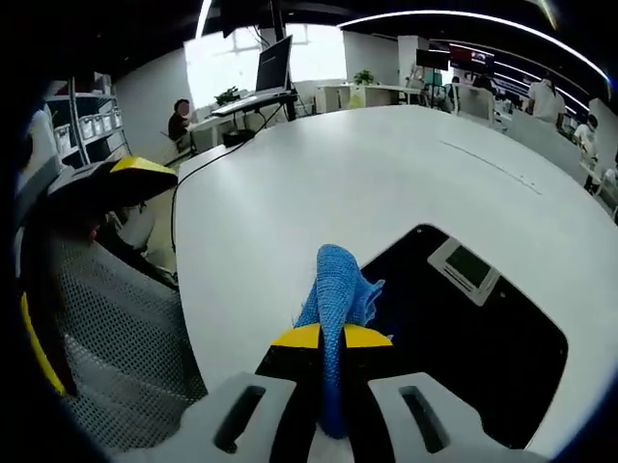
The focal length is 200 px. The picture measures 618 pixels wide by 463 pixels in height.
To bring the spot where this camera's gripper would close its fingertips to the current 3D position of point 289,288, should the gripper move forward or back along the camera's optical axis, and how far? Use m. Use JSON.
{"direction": "forward", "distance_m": 0.030}

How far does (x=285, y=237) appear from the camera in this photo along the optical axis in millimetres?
201

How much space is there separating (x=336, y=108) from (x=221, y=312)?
479.7cm

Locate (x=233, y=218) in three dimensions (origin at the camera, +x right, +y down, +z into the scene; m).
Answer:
(-0.110, -0.020, 0.237)

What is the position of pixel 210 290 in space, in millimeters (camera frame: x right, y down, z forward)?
(-102, 52, 161)

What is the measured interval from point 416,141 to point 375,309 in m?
0.418

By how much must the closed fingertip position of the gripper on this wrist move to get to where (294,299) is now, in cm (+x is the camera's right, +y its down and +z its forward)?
(-3.1, -0.5, 2.2)

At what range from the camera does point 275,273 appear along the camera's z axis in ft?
0.558

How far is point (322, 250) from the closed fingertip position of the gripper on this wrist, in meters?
0.049

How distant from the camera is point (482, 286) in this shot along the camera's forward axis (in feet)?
0.417

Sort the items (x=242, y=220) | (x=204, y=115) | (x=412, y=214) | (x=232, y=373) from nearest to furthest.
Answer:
(x=232, y=373) < (x=412, y=214) < (x=242, y=220) < (x=204, y=115)

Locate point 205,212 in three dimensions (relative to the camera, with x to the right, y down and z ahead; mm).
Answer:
(-167, -31, 258)

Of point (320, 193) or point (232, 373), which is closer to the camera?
point (232, 373)

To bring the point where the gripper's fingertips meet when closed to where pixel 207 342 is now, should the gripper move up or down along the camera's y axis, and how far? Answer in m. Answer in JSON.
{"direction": "down", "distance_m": 0.030}

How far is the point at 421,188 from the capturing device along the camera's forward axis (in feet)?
0.805

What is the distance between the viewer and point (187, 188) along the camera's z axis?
1.098ft

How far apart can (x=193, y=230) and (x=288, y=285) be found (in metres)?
0.166

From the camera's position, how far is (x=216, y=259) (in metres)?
0.188

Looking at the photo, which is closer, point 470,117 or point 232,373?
point 232,373

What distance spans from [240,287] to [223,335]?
4.5 cm

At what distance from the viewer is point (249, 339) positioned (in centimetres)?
12.8

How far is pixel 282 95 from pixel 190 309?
0.714 metres

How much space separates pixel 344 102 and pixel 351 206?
4.621 meters

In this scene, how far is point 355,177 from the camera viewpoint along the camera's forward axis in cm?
27.8

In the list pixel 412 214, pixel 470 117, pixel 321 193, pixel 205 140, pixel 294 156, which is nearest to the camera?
pixel 412 214

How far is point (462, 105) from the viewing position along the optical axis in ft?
4.276

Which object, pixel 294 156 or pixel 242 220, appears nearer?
pixel 242 220
